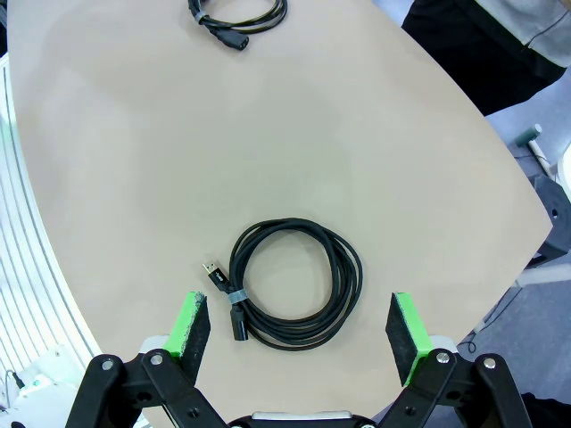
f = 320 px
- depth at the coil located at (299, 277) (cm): 34
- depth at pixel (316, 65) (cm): 40
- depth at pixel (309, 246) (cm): 35
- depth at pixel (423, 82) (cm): 41
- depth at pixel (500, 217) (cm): 37
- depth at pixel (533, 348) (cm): 114
